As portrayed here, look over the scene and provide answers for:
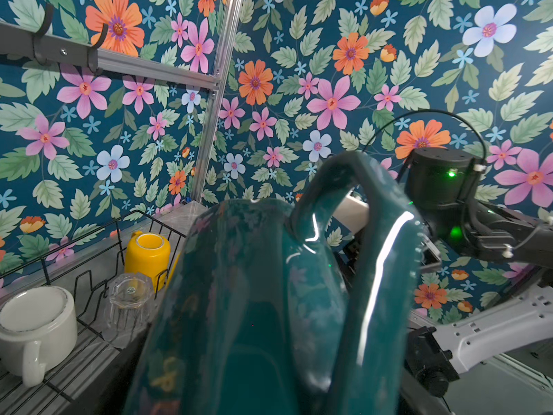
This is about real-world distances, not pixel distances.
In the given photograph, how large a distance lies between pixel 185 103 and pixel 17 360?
24.61 inches

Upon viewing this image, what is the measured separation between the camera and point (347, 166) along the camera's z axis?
0.222ft

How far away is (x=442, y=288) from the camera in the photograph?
751 millimetres

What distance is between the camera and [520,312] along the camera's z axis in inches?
16.03

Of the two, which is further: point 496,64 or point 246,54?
point 246,54

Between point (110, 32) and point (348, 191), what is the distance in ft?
1.84

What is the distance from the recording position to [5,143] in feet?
1.10

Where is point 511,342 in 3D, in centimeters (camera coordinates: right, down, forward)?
(37.2, 20.1, 40.1)

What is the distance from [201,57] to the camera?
65.3cm

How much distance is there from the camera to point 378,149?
681 mm

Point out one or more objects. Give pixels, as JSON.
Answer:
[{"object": "mug", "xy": [262, 305]}]

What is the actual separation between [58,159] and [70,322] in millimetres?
293

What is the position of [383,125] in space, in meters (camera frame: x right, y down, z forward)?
(0.287, -0.209, 0.658)

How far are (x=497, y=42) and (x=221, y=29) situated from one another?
2.199 feet

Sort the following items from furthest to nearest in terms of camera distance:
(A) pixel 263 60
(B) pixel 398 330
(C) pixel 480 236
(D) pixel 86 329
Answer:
(A) pixel 263 60
(D) pixel 86 329
(C) pixel 480 236
(B) pixel 398 330

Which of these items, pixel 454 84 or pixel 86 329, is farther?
pixel 454 84

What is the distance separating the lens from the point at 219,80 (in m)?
0.72

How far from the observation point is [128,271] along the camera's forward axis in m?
0.43
